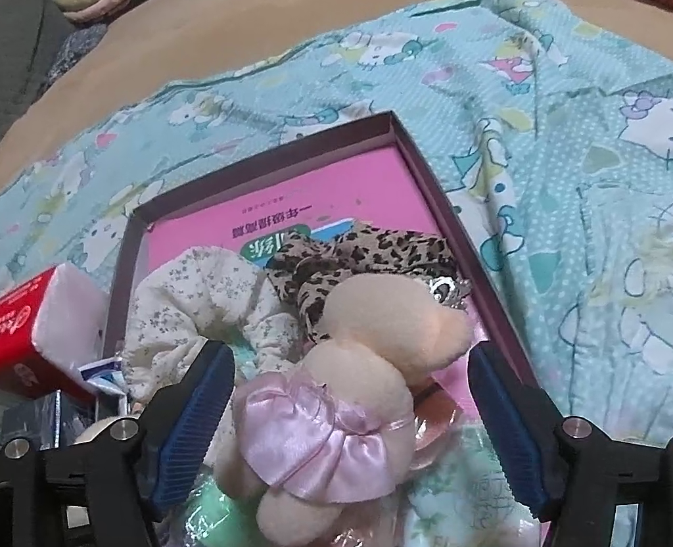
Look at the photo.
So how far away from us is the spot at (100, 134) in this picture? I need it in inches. Approximately 19.9 in
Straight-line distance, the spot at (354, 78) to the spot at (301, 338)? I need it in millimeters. Approximately 295 mm
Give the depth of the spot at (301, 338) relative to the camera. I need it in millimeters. Approximately 191 mm
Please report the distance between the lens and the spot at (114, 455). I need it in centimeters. Approximately 6.7 cm
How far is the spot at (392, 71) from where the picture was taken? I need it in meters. Approximately 0.371 m
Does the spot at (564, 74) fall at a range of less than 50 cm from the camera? Yes
